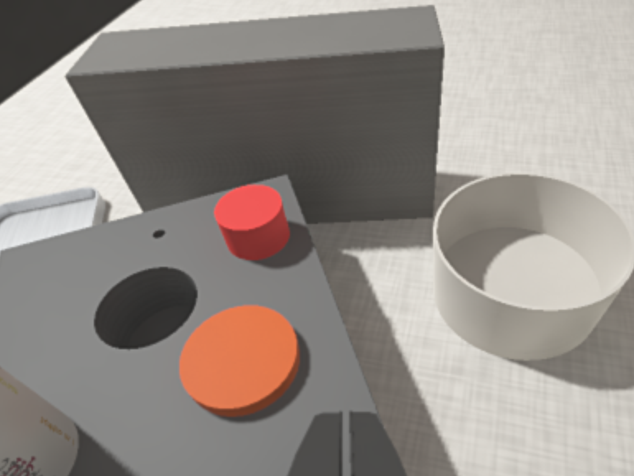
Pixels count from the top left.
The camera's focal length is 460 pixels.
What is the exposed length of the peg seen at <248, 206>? 1.8 centimetres
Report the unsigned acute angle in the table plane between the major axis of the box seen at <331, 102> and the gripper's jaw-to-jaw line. 2°
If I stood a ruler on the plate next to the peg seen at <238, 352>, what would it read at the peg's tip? 0.6 centimetres
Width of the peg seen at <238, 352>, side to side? 4.1 centimetres
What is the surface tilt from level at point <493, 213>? 87°
